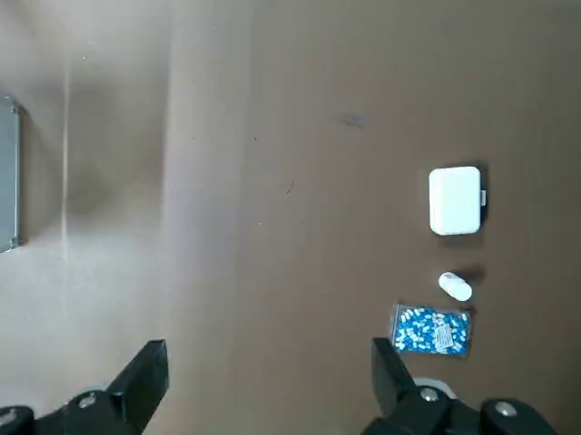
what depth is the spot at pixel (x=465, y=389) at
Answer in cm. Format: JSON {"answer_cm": 63.9}
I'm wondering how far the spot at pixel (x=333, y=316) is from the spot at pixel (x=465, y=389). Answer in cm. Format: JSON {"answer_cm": 28.2}
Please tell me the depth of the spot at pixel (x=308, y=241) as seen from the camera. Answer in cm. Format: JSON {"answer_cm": 59.9}
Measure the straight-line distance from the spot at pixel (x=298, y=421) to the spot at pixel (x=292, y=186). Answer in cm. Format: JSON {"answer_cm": 43.5}
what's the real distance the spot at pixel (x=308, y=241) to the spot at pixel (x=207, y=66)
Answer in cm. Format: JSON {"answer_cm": 32.7}
